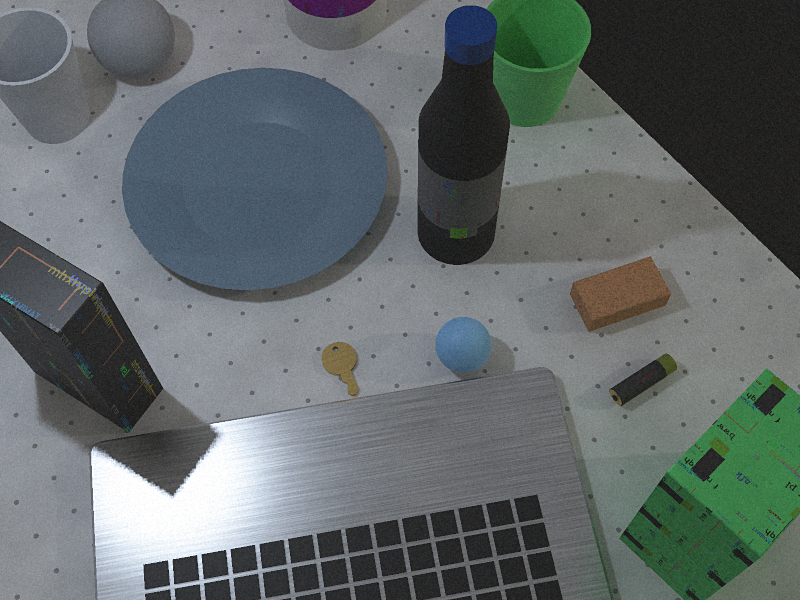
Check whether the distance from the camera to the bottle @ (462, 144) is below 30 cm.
no

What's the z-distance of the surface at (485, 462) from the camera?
70.5 cm

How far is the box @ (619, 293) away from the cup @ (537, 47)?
22.6 cm

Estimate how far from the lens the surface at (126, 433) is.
73.0 cm

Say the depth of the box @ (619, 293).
75.2 cm

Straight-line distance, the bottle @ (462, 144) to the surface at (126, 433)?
31.0 cm

